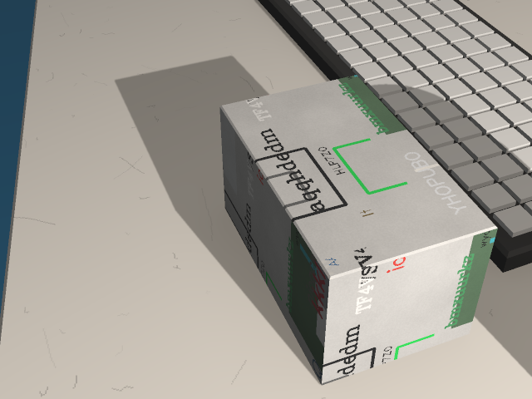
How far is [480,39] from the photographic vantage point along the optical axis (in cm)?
51.5

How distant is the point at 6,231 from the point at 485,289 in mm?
1474

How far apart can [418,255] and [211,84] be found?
0.252 m

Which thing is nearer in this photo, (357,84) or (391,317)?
(391,317)

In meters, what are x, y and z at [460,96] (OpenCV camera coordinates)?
(0.119, -0.063, 0.467)

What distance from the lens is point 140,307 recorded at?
360 mm

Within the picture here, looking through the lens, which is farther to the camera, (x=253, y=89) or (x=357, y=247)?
(x=253, y=89)

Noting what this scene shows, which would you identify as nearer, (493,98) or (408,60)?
(493,98)

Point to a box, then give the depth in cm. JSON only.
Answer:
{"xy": [352, 225], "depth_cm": 30.3}

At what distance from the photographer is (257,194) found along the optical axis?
345mm

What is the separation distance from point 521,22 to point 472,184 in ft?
0.734

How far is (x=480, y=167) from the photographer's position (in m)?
0.411

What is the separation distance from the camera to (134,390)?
325 mm

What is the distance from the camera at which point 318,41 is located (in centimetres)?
52.0

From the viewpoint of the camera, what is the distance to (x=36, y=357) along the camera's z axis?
0.339 metres

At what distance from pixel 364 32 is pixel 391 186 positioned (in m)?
0.230

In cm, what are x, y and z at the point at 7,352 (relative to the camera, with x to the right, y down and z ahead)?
(-11.6, 6.8, 34.1)

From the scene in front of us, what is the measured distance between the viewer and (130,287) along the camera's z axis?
370 millimetres
